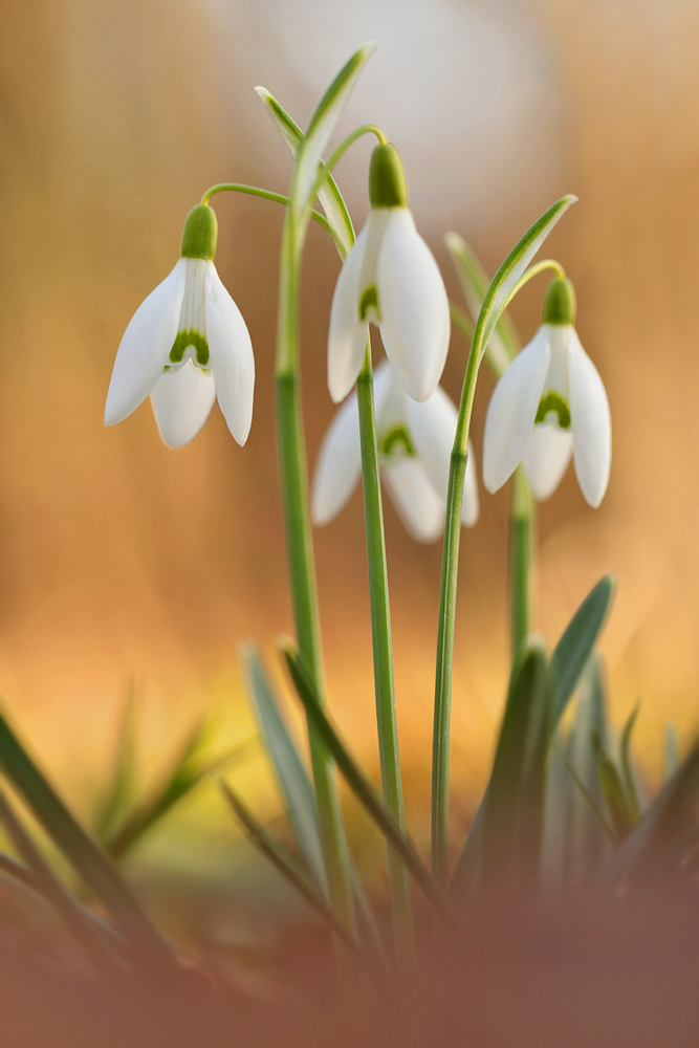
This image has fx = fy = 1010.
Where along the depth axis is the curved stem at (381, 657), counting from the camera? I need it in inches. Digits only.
5.0
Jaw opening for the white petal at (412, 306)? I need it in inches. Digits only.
0.3
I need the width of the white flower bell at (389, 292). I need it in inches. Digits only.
0.5
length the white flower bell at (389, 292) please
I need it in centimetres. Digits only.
3.0
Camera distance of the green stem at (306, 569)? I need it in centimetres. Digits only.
13.5
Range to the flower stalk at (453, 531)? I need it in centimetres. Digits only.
12.5
